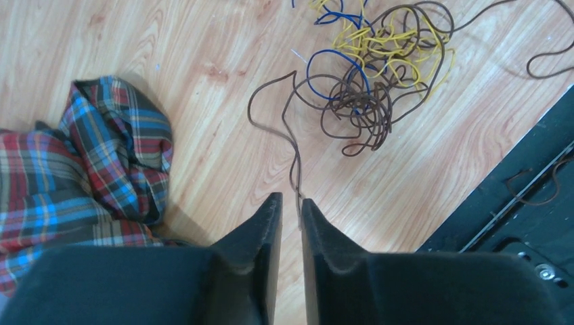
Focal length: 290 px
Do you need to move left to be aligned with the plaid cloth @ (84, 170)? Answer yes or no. yes
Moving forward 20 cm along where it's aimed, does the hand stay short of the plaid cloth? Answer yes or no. no
